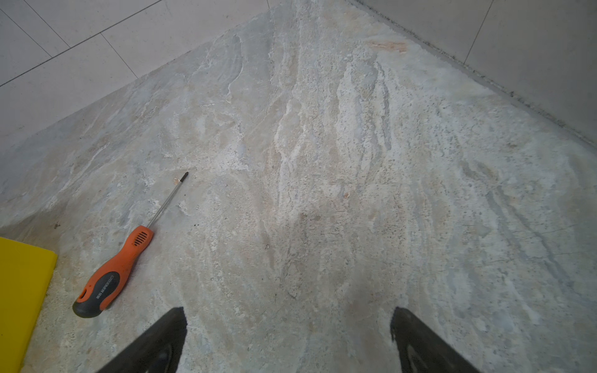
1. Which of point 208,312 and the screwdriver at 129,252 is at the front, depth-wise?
point 208,312
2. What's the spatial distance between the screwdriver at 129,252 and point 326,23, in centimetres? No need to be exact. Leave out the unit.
40
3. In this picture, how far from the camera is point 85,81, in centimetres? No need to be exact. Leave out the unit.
41
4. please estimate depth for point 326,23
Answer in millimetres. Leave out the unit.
331
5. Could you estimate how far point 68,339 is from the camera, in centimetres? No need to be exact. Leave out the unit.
19
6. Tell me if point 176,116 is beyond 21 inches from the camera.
nope
